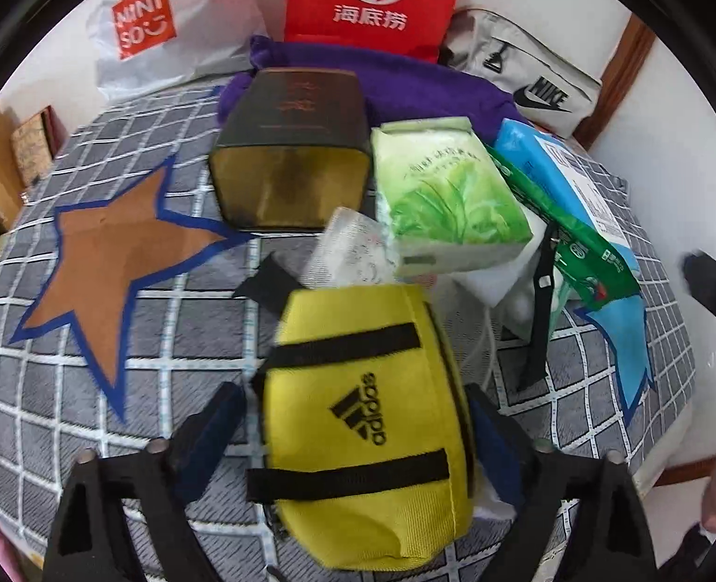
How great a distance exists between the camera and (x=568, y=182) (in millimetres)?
165

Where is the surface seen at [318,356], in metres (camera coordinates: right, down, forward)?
(-0.014, 0.023, 0.102)

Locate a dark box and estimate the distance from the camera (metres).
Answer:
(292, 160), 0.119 metres

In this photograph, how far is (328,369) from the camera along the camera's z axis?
3.90 inches

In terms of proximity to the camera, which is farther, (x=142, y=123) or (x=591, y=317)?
(x=142, y=123)

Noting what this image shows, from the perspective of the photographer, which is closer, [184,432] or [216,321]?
[184,432]

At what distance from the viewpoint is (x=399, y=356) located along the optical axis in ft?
0.32

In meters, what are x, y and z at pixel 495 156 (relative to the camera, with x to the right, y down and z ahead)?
(0.076, -0.075, 0.134)

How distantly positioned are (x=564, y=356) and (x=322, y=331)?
16.3 centimetres

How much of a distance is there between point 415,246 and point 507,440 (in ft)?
0.23

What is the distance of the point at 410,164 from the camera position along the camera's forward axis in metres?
0.11

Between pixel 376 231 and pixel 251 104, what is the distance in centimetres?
10.1

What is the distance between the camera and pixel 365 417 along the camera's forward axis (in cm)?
9.0

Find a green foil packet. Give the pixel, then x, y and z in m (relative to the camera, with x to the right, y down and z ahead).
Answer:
(570, 244), at (0.113, -0.026, 0.122)

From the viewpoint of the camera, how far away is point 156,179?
0.547 feet

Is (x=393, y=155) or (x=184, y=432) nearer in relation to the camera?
(x=184, y=432)

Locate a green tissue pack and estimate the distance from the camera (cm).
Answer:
[449,202], 9.7 cm

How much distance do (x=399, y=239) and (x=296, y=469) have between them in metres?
0.09

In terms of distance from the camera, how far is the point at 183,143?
189 millimetres

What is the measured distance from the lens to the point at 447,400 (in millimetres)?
89
